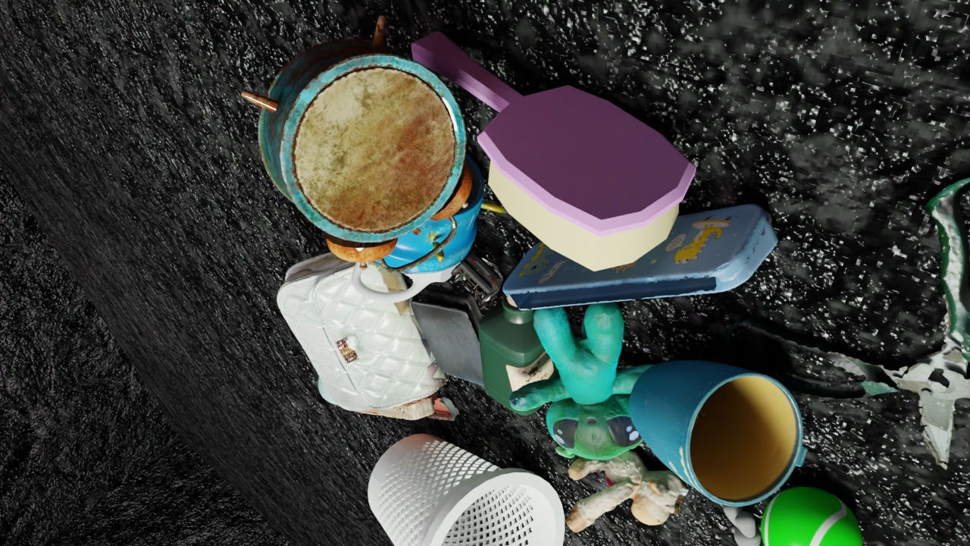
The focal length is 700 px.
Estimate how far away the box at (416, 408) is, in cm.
92.2
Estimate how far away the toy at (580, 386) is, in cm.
57.6
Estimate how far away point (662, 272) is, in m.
0.448
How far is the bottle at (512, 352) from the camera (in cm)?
61.1
